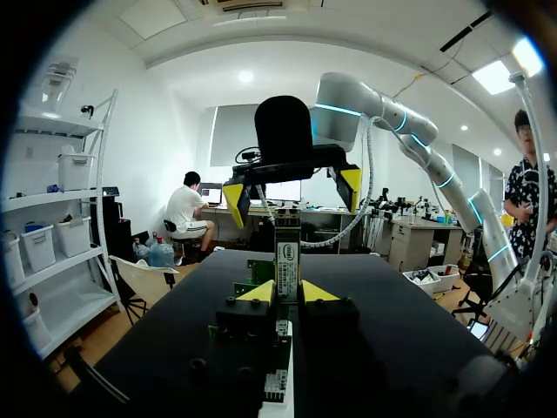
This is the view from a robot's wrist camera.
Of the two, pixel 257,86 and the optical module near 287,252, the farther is pixel 257,86.
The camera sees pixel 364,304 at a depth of 0.37 m.
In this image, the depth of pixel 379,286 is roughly 0.45 m.
